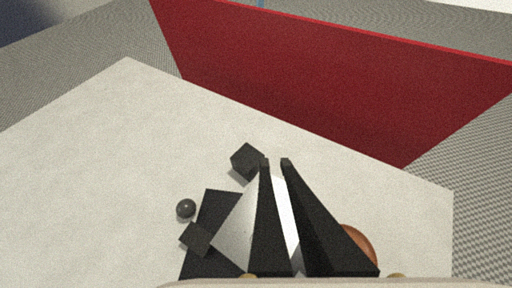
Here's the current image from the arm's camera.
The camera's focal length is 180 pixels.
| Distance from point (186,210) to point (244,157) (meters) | 0.170 |
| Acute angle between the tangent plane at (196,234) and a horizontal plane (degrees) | 0 |
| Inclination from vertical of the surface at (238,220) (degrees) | 90 |
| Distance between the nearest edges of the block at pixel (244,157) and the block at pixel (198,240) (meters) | 0.142 |
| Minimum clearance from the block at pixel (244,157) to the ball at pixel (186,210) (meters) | 0.121 |
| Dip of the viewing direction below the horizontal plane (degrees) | 56 |
